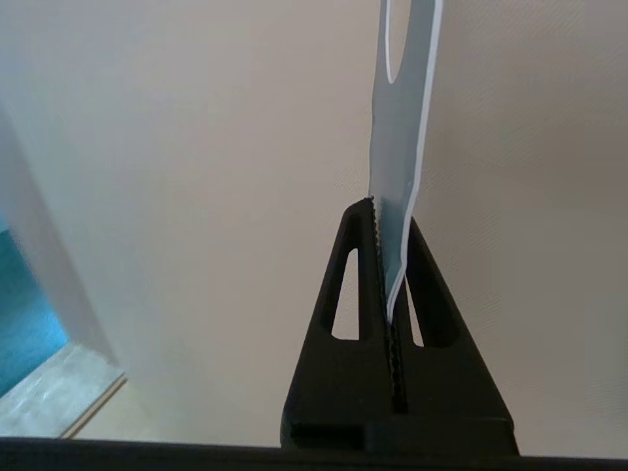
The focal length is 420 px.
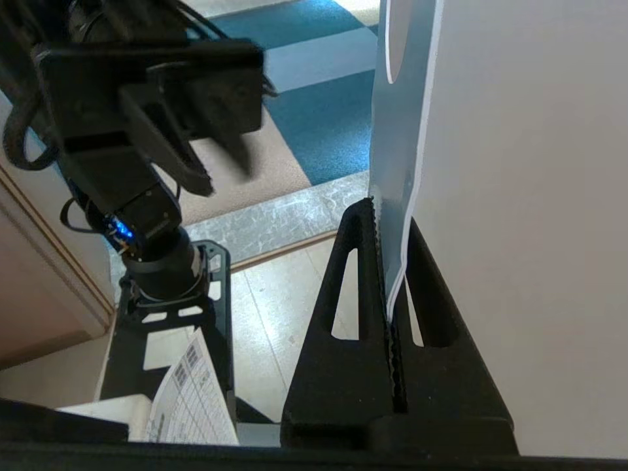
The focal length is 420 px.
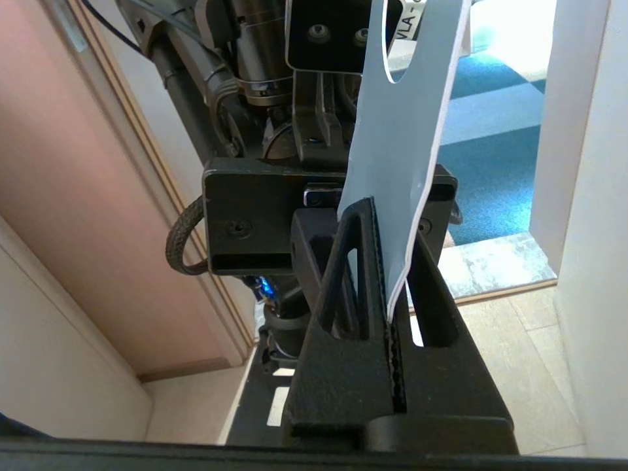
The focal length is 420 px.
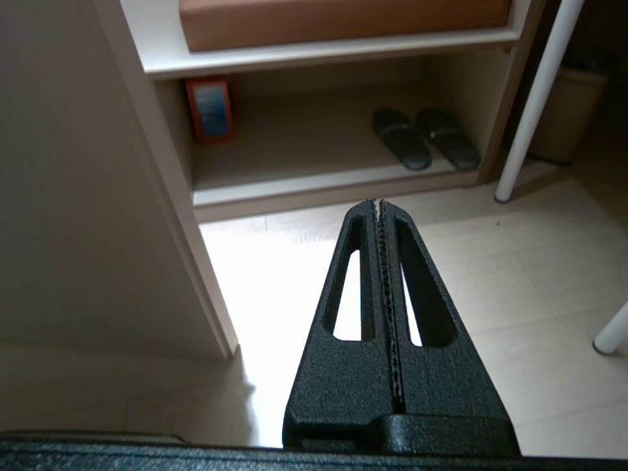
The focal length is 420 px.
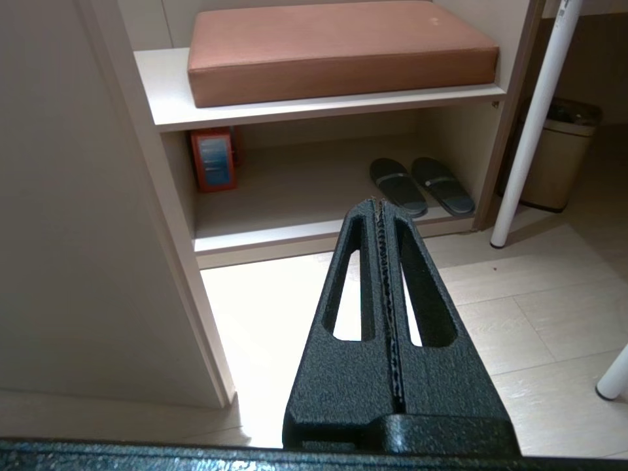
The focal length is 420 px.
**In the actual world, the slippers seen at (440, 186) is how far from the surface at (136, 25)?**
39.2 inches

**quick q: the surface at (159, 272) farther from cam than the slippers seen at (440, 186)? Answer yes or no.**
no

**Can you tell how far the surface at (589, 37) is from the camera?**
57.4 inches

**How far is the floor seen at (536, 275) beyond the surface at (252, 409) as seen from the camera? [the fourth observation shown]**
6.7 inches

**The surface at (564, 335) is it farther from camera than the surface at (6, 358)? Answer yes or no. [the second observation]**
no

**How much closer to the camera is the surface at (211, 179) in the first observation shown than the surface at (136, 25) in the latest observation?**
36.0 inches

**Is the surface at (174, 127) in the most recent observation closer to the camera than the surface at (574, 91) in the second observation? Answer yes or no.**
no

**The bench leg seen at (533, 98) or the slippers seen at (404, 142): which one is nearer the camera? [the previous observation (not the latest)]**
the bench leg

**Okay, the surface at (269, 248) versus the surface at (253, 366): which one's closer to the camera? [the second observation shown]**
the surface at (253, 366)

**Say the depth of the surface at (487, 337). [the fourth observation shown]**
35.2 inches

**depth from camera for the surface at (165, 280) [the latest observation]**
24.3 inches

